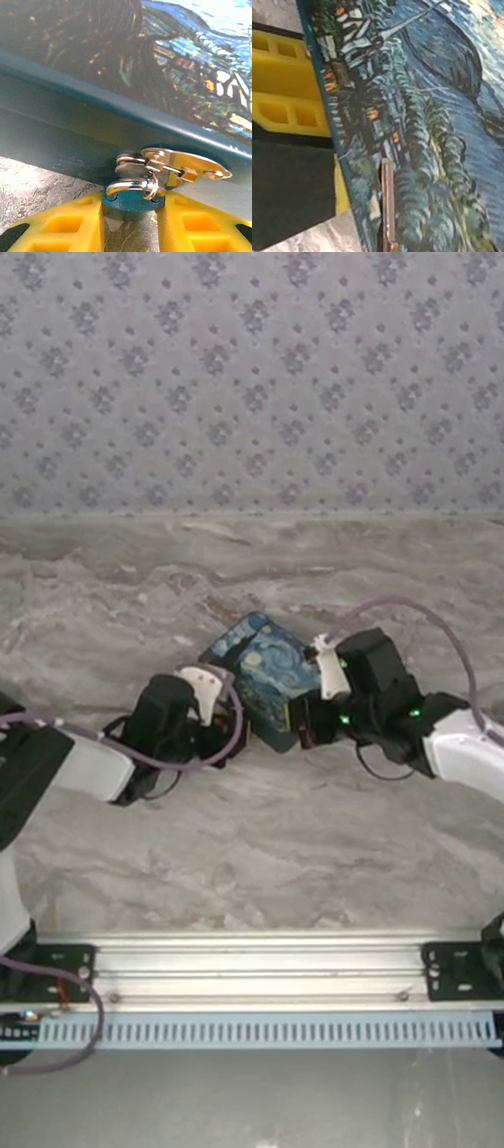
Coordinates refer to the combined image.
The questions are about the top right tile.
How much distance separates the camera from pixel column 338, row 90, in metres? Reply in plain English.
Pixel column 338, row 90 has a depth from the camera of 0.146 m.
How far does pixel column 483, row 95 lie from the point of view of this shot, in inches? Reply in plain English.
The distance from the camera to pixel column 483, row 95 is 4.9 in.
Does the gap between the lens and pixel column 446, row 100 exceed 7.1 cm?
yep
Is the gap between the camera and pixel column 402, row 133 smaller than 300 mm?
yep
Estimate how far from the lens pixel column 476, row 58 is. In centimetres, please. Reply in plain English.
The range from the camera to pixel column 476, row 58 is 12.8 cm.
